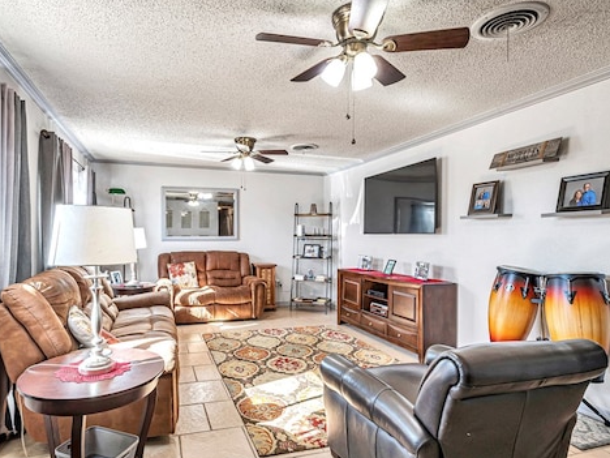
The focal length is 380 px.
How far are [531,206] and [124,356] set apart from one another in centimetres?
330

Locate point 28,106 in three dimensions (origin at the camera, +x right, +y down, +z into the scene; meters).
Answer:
(-2.19, -0.97, 2.77)

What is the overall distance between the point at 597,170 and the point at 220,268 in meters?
4.74

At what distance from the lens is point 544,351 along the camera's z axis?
59.3 inches

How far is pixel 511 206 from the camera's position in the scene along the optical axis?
357 centimetres

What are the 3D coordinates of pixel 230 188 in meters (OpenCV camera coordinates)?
(-1.31, -0.69, 6.39)

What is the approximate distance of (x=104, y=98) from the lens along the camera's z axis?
3.06 metres

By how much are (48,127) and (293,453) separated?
3420 mm

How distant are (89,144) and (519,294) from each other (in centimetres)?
487

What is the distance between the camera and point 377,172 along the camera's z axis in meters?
5.57

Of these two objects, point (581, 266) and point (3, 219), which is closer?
point (3, 219)

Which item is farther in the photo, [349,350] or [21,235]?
[349,350]

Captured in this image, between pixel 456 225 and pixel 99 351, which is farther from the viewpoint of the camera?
pixel 456 225

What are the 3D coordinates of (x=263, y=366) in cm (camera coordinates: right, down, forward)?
(-41, 132, 361)

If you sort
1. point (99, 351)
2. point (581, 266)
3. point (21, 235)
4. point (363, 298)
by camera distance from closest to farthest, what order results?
point (99, 351)
point (21, 235)
point (581, 266)
point (363, 298)

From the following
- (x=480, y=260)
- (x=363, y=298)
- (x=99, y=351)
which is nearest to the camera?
(x=99, y=351)

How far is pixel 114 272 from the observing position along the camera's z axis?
191 inches

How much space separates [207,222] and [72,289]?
375 centimetres

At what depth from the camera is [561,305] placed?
2.70 m

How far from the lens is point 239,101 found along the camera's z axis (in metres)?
3.22

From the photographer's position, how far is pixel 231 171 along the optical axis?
21.0 ft

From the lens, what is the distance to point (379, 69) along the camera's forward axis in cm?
212

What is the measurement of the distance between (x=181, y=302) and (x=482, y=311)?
148 inches
